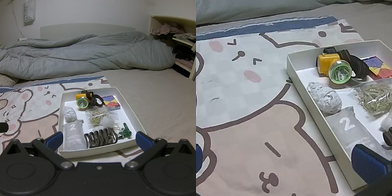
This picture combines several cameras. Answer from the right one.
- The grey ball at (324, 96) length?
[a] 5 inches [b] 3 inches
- b
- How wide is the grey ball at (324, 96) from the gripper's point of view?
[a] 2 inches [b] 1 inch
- a
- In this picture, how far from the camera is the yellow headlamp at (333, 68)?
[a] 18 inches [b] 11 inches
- a
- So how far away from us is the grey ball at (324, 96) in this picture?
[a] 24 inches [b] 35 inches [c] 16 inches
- c
